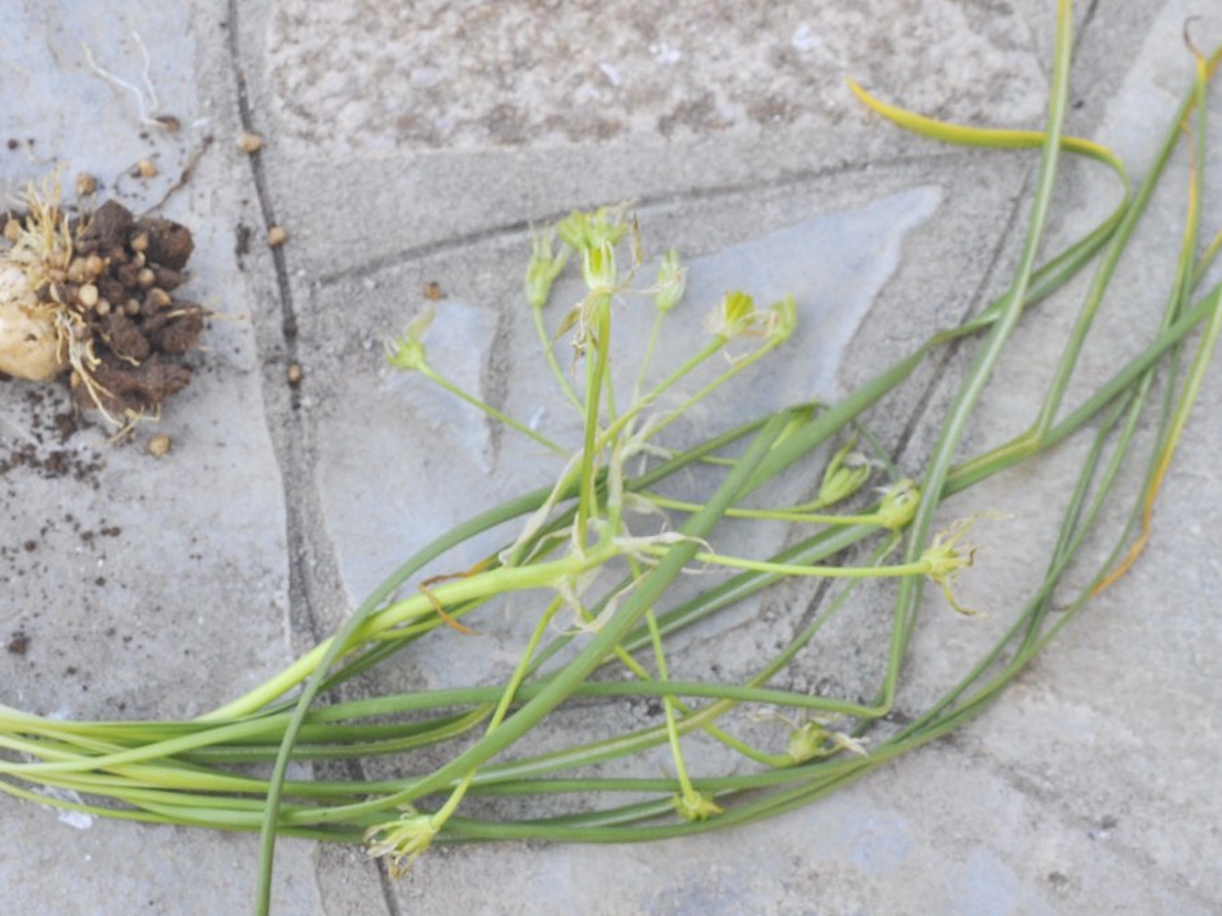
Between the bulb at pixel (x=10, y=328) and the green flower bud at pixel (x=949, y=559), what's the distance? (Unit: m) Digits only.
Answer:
0.200
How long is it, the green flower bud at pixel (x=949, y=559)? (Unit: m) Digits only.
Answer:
0.015
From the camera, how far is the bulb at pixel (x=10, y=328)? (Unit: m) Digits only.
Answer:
0.486
